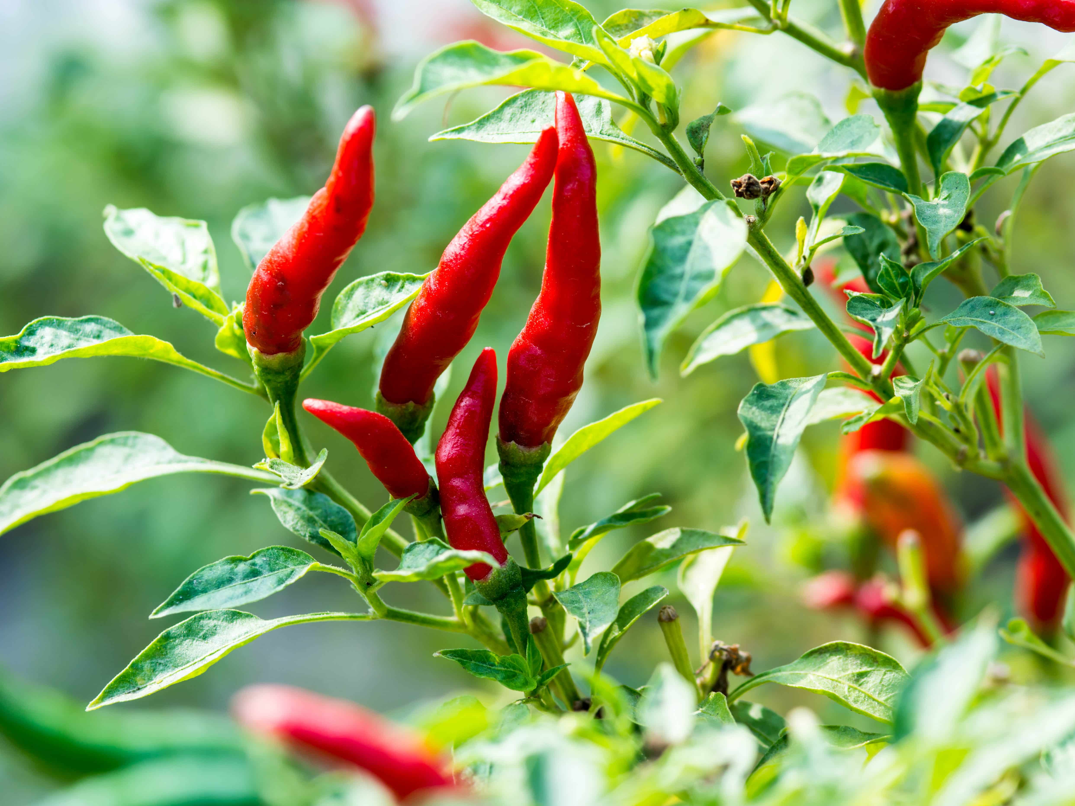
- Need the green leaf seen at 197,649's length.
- Approximately 4.2 centimetres.
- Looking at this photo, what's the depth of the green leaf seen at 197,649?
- I'd estimate 23.6 centimetres.
